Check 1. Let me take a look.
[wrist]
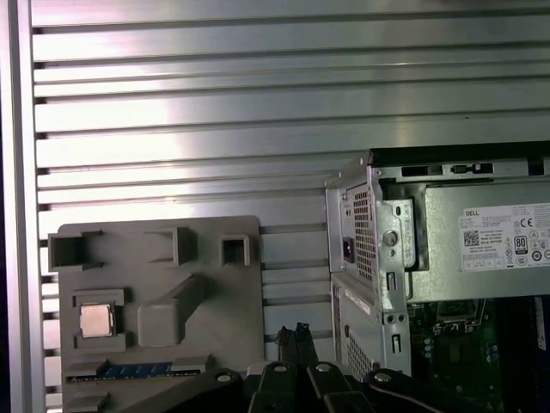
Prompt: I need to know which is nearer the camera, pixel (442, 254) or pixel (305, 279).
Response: pixel (442, 254)

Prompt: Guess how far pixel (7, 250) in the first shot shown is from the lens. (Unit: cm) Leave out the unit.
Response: 37.1

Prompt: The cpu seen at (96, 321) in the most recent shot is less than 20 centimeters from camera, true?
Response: no

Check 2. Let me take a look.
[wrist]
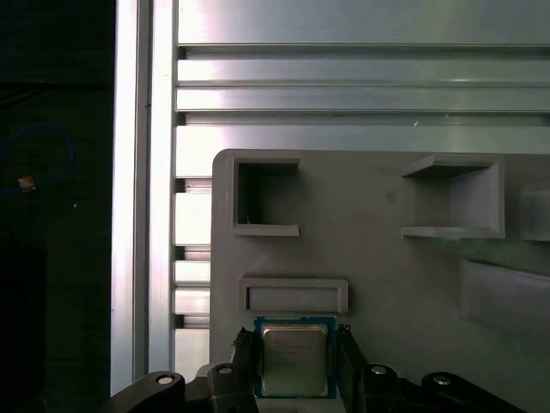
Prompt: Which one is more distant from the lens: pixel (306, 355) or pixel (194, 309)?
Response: pixel (194, 309)

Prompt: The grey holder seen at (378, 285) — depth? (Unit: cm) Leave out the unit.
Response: 19.1

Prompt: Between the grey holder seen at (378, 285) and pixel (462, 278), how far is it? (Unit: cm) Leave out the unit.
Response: 4.7

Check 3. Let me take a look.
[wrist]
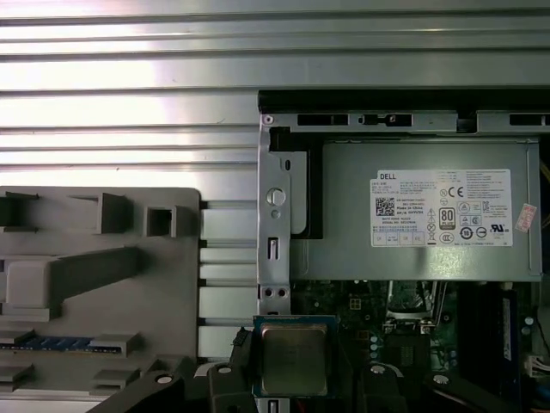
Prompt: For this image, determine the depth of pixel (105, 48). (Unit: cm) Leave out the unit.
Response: 36.3

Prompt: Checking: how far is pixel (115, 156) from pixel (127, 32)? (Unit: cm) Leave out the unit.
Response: 13.6

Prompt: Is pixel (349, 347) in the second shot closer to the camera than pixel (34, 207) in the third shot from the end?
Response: yes

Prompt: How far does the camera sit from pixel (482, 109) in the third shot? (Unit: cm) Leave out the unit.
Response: 17.8

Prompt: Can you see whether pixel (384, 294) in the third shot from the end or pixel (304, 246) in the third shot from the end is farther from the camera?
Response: pixel (304, 246) in the third shot from the end

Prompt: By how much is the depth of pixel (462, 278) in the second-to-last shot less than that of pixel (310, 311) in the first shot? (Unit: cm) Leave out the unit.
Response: 18.8

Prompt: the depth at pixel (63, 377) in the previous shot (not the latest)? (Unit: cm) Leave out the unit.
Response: 102.7

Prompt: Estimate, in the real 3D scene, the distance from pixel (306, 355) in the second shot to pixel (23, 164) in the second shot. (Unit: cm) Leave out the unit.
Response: 123.2

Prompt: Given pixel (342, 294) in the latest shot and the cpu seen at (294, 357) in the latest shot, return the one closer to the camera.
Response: cpu seen at (294, 357) in the latest shot

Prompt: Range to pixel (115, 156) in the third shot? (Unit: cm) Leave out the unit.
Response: 35.8

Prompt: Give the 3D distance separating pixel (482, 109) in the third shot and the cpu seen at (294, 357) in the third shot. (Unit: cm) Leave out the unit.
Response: 15.8

